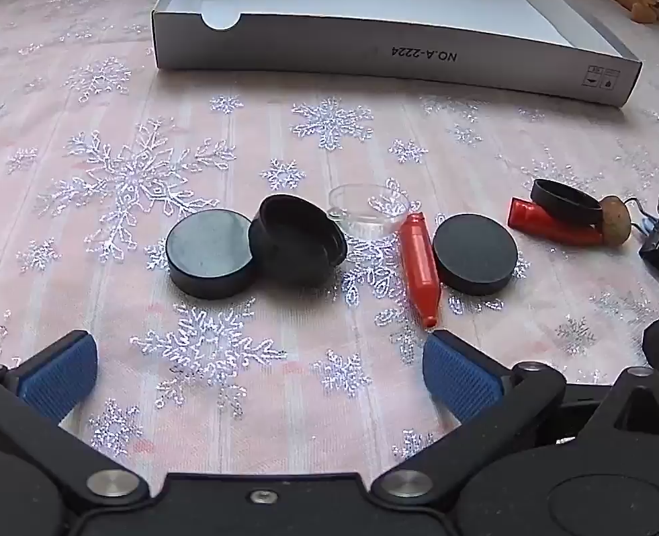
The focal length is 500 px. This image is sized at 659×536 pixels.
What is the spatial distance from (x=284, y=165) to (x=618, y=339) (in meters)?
0.159

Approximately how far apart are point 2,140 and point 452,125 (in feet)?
0.763

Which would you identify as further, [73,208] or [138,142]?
[138,142]

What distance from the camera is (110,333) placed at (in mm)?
154

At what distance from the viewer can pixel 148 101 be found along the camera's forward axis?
0.238m

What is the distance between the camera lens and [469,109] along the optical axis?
0.258 m

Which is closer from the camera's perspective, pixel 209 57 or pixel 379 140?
pixel 379 140

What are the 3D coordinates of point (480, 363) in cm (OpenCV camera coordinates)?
(3.7, 2.4, 11.8)

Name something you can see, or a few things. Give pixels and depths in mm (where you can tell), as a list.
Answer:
- red crayon [420, 268]: 175 mm
- black round lid [210, 261]: 166 mm
- clear plastic cup [367, 210]
- open black round case [297, 241]: 169 mm

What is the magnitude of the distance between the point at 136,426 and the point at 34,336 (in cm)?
5.0

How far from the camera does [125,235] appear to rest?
0.181m

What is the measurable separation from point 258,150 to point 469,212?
9.7 cm

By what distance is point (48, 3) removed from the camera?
324 millimetres

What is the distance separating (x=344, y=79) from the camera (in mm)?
263

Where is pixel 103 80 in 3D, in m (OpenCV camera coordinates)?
(-0.125, -0.104, 0.247)

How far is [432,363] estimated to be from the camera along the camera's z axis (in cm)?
14.4

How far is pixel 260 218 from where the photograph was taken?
0.542ft

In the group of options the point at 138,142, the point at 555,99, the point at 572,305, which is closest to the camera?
the point at 572,305
